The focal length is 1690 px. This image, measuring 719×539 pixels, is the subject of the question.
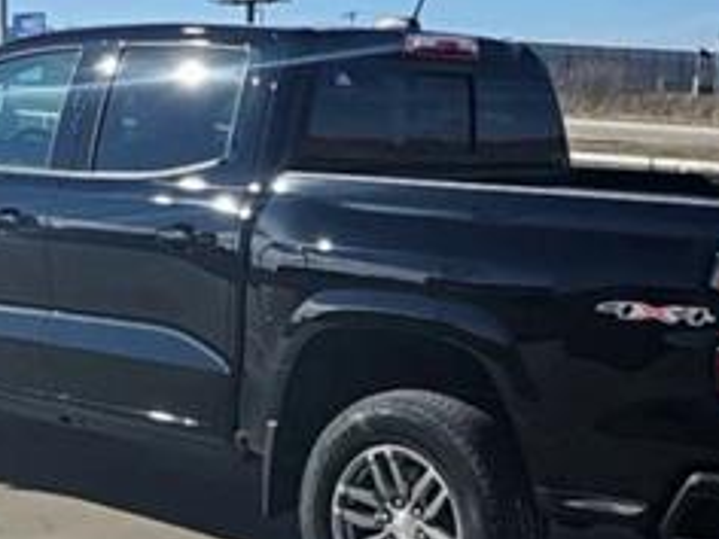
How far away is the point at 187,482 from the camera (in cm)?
707

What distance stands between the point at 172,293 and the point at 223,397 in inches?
15.7

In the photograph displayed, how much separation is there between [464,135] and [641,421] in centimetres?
199

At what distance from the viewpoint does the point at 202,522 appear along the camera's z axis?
645 cm

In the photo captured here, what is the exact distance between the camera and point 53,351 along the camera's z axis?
6066 millimetres

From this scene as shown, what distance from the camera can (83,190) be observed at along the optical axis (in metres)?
5.97

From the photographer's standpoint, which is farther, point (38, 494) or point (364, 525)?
point (38, 494)

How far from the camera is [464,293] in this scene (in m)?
4.76

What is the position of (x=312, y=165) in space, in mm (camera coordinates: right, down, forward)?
(-154, -336, 5509)

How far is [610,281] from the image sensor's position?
4462 mm

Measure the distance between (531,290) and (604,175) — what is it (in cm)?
199

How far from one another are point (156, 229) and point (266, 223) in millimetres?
505

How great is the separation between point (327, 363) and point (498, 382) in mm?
742

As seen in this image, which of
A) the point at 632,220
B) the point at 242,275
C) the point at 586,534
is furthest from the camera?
the point at 586,534

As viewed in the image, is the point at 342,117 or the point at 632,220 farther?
the point at 342,117

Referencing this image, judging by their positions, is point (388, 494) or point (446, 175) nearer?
point (388, 494)

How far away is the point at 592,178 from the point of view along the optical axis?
21.2 feet

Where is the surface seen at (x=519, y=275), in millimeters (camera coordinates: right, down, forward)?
(440, 17, 4644)

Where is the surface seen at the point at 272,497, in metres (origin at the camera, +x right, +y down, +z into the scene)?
(-0.28, 0.74, 5.45)

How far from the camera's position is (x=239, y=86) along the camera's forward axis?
5648 millimetres

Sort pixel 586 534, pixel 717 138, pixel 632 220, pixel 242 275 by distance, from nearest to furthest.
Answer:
pixel 632 220
pixel 242 275
pixel 586 534
pixel 717 138

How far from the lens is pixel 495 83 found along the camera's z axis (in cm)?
637

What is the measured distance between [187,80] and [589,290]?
1923mm
